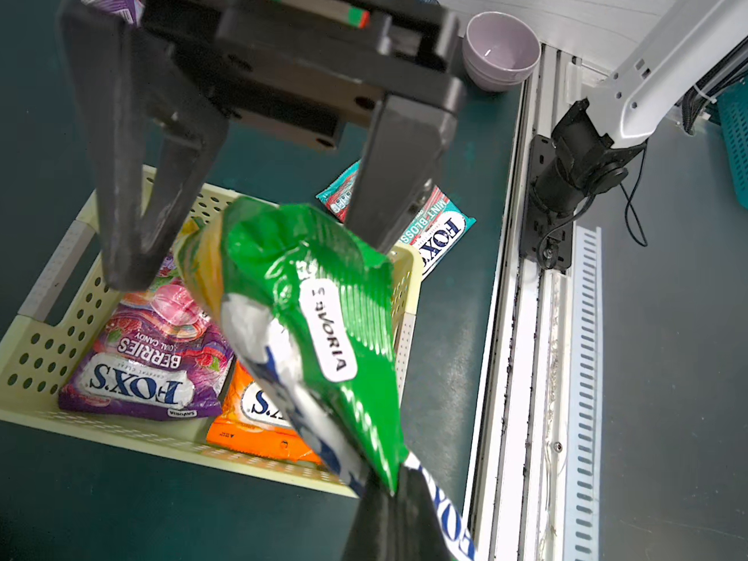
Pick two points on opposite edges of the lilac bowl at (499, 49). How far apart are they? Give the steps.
Physical size ≈ 12.2 cm
Opposite edges: (501, 12), (501, 92)
Size in the image = 92 - 12 = 80 px
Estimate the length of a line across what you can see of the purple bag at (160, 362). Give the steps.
Physical size ≈ 12.0 cm
Opposite edges: (105, 325), (223, 405)
Size in the image = sqrt((223 - 105)^2 + (405 - 325)^2) = 143 px
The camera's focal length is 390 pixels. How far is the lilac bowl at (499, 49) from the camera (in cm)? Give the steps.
Distance = focal length * physical size / size in the image = 390 * 12.2 / 80 = 59.5 cm
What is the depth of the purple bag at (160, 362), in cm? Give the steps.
Distance = focal length * physical size / size in the image = 390 * 12.0 / 143 = 32.7 cm
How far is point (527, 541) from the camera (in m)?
0.375
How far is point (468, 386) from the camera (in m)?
0.422
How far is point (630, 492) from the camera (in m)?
0.415
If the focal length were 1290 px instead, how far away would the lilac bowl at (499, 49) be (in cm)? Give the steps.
Distance = focal length * physical size / size in the image = 1290 * 12.2 / 80 = 196.7 cm
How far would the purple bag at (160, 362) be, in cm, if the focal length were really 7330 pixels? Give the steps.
Distance = focal length * physical size / size in the image = 7330 * 12.0 / 143 = 615.1 cm
